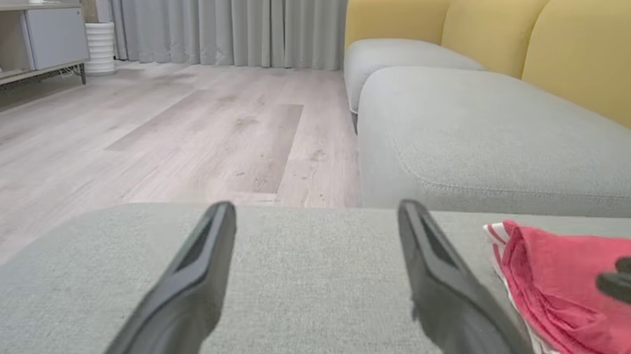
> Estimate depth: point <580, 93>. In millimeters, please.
Approx. 1170 mm
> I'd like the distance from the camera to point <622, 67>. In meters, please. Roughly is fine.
Approx. 1.01 m
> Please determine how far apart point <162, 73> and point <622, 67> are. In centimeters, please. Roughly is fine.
Approx. 294 cm
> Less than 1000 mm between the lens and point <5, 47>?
No
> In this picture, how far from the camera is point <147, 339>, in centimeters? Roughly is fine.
Approx. 7 cm
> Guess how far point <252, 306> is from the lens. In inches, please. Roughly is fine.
Approx. 11 in
